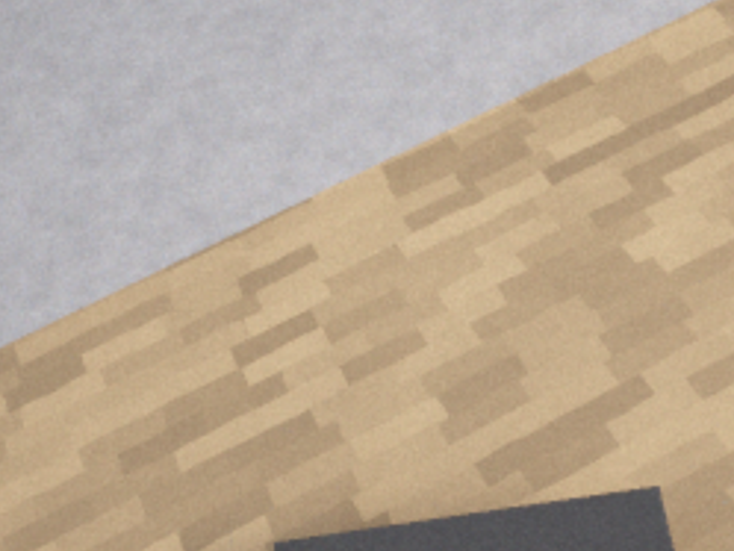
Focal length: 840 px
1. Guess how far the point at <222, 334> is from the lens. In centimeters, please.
34.5 cm
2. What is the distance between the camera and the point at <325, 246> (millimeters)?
359 mm
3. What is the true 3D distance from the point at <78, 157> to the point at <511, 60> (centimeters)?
89.7 cm
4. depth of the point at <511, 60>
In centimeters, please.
169.2 cm
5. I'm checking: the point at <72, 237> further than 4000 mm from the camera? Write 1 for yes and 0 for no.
0
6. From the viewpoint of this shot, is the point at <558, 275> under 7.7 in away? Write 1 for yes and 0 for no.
0
